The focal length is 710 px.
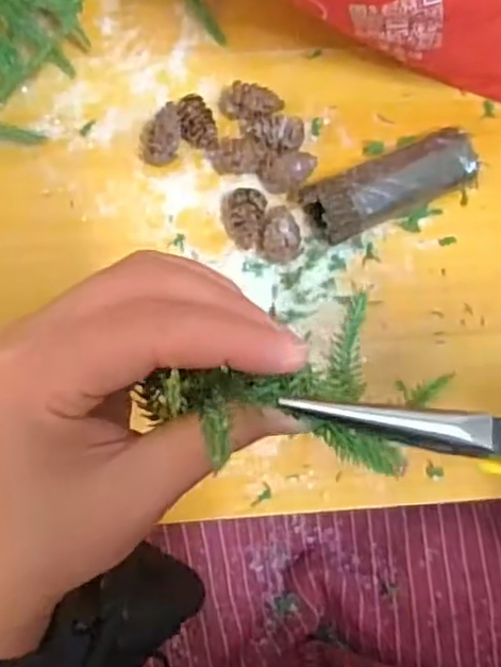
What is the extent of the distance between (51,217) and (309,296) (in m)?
0.162

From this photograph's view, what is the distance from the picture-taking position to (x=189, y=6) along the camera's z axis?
0.481m

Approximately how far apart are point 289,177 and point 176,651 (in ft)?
0.935

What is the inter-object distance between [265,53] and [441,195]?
0.150 metres

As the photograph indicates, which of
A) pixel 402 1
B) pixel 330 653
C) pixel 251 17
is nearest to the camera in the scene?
pixel 402 1

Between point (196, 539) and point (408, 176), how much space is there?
0.834 ft

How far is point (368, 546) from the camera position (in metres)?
0.464

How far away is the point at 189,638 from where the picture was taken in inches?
16.09

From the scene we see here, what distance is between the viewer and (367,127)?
467 mm

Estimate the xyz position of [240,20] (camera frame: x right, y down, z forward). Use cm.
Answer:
(-0.7, -21.0, 48.1)

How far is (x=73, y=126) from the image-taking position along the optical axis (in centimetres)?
44.7

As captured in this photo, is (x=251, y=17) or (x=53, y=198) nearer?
(x=53, y=198)

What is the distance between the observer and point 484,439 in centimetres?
18.2

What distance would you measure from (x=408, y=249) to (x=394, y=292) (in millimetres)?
31

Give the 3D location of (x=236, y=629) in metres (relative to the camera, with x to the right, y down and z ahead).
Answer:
(-0.009, 0.178, 0.424)

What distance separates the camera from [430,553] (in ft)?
1.490

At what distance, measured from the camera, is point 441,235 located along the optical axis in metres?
0.447

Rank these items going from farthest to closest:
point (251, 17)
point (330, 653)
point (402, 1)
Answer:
point (251, 17) > point (330, 653) > point (402, 1)

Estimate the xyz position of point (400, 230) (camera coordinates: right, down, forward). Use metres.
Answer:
(0.093, -0.064, 0.447)

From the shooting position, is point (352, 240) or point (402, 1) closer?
point (402, 1)

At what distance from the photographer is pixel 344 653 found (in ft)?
1.410

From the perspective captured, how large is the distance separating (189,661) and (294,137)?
0.317 m
